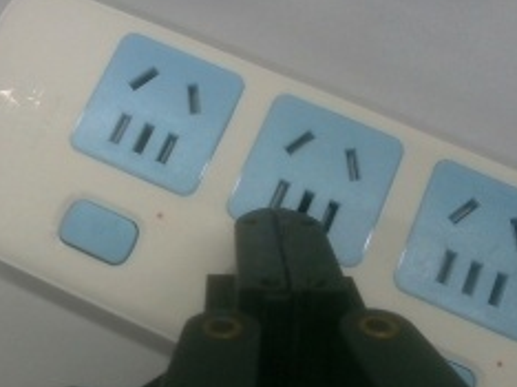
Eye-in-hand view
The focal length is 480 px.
**If you had to point to where the blue switch button seen at 98,231 isn't, would you point right or left of centre?**
Right

**If I poke the blue switch button seen at 98,231 on its left side, will it slide toward the centre of the photo?**
Yes

**Would the power strip appear on the right or left if this photo were shown unmirrored?**
Left

